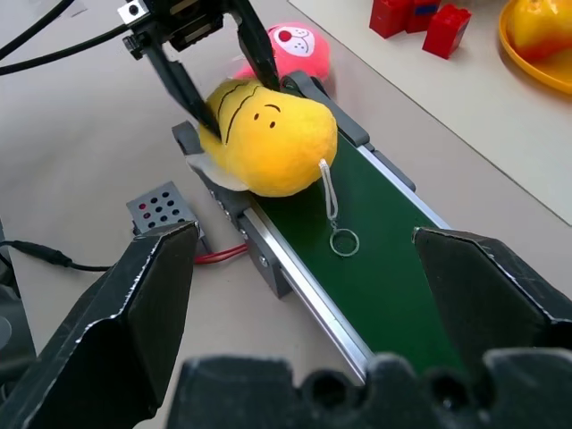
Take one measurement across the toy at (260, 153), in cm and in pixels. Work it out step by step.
True span ≈ 5.5 cm
Edges: (247, 190), (284, 93)
Apparent span = sqrt((284 - 247)^2 + (190 - 93)^2) = 104 px
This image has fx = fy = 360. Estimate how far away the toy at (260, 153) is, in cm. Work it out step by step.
Depth = focal length * true span / apparent span = 360 * 5.5 / 104 = 19.0 cm
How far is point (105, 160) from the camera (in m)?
0.324
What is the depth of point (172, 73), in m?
0.207
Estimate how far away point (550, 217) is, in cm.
28.3
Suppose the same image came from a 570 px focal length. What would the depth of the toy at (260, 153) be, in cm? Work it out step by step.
Depth = focal length * true span / apparent span = 570 * 5.5 / 104 = 30.1 cm
